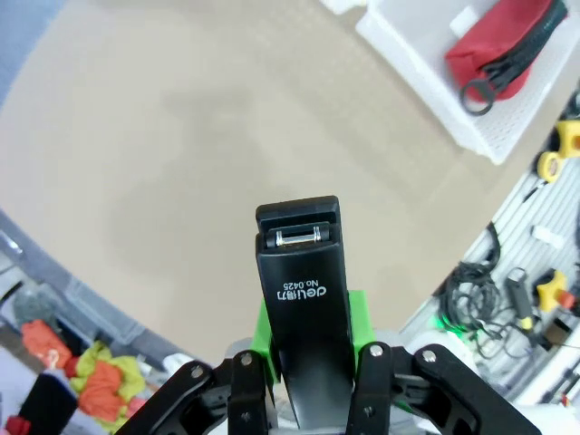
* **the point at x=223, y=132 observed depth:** 32.6 cm
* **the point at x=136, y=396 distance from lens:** 126.5 cm
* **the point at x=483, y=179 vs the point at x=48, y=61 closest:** the point at x=48, y=61
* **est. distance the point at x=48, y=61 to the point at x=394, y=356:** 41.8 cm
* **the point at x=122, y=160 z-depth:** 31.8 cm
